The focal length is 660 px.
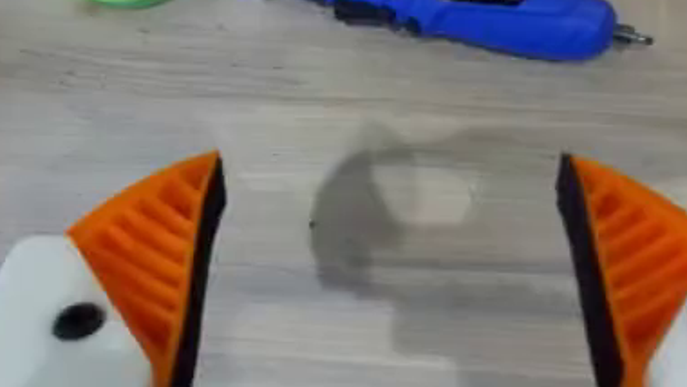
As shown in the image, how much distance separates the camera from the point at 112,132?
39.9 cm

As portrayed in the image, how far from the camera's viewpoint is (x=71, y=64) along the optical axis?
0.400 m

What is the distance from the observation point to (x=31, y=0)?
401mm

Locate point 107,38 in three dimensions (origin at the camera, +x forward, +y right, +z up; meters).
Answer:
(0.397, -0.140, 0.092)

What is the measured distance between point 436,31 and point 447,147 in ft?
0.226

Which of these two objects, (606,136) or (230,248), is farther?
(230,248)

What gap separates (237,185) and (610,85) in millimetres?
223

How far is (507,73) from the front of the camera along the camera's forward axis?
0.373 metres

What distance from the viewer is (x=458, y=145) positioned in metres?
0.378

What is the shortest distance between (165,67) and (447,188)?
18.1 centimetres

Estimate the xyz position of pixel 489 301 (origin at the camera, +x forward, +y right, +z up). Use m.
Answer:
(0.380, 0.084, -0.061)

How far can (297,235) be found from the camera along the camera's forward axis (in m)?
0.390

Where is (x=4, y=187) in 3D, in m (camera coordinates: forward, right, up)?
(0.407, -0.200, 0.005)

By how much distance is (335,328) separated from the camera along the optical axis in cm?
38.9

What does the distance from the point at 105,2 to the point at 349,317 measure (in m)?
0.228

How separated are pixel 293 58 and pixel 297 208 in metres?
0.088

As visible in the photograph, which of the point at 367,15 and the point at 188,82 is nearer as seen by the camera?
the point at 367,15

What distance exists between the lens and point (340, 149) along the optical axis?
385mm

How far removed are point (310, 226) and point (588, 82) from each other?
181 mm

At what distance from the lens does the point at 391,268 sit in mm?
385
